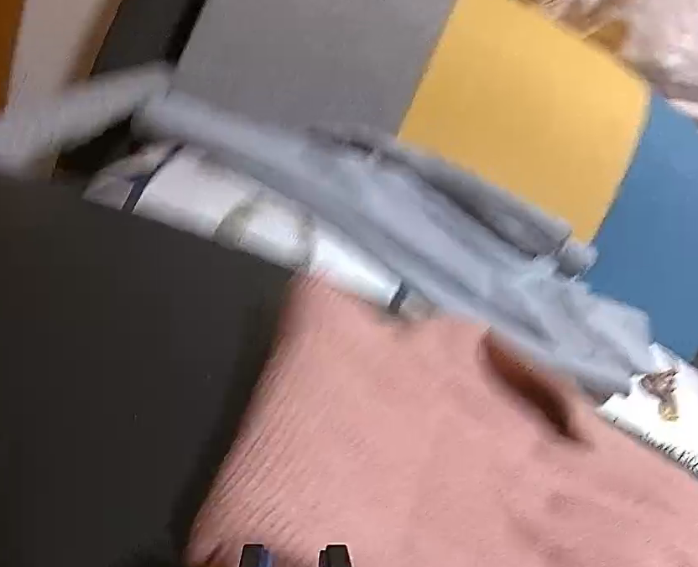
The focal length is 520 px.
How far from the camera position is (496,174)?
829 mm

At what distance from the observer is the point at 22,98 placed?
109.6 cm

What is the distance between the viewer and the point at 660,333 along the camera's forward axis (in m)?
0.908

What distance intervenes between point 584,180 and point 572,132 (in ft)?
0.283

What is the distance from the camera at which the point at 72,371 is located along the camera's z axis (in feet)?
0.655

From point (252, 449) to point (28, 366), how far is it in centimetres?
11.1

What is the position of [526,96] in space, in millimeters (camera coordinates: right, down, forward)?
(296, -329, 798)

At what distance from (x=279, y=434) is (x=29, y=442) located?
0.315 ft

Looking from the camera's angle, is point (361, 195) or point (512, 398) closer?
point (512, 398)

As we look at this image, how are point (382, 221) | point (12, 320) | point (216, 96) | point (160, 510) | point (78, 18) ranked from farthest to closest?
point (78, 18) > point (216, 96) > point (382, 221) > point (12, 320) > point (160, 510)

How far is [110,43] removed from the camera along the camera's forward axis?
83.7cm

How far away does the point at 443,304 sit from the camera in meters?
0.617

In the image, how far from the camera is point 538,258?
787mm

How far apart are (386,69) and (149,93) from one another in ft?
1.194

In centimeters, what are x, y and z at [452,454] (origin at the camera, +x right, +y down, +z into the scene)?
(4.6, 7.1, 21.1)

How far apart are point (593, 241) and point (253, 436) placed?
33.22 inches

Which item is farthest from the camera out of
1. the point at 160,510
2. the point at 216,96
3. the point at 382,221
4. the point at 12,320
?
the point at 216,96

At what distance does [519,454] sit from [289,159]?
52.6 centimetres

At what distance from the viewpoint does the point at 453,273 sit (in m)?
0.641

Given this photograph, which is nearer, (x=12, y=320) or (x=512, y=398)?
(x=12, y=320)

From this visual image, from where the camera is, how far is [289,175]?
0.653 metres

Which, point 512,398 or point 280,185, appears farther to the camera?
point 280,185

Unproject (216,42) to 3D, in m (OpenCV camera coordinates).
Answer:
(-0.203, -0.420, 0.791)
